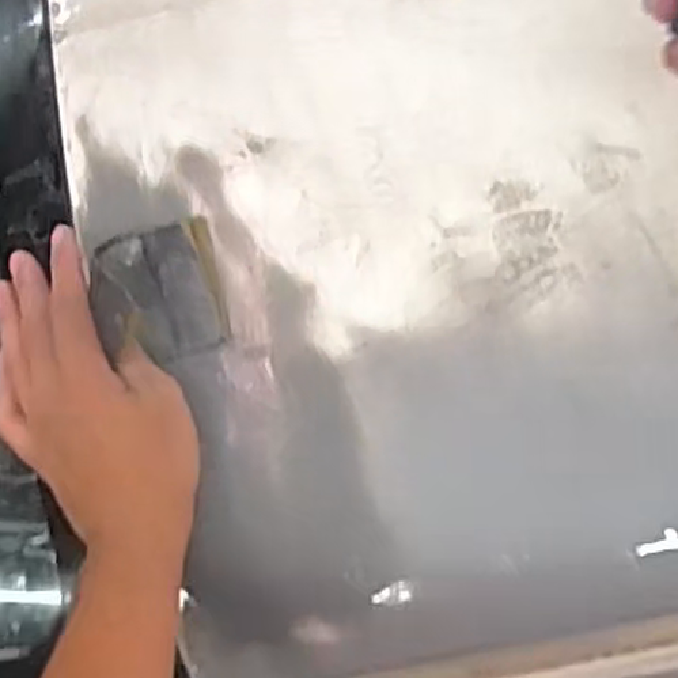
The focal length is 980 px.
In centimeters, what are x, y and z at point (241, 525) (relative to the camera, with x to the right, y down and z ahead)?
(-4.9, 9.3, 50.3)

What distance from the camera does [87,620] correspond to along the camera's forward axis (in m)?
0.424

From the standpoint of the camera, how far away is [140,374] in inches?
19.05

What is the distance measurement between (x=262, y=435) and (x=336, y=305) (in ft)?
0.249

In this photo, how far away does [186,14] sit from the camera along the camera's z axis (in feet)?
1.757

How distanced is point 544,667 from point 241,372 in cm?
20.4

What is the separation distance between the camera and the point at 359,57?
50.5 cm

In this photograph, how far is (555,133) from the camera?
481 millimetres

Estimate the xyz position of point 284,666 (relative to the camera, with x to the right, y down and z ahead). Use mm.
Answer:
(-27, 164, 507)

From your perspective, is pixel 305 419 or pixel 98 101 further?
pixel 98 101

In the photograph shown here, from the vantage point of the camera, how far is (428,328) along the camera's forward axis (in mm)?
484

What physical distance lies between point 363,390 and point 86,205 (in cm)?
19.3

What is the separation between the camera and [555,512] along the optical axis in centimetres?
48.7

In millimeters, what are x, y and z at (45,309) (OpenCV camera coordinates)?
(-154, -17, 513)

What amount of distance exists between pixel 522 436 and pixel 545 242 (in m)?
0.096

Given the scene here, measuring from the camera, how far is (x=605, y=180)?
1.550 ft

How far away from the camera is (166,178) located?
53.0 centimetres

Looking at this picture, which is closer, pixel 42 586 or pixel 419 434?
pixel 419 434

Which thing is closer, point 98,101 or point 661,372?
point 661,372

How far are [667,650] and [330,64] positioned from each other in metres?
0.333

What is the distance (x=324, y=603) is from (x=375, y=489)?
0.064m
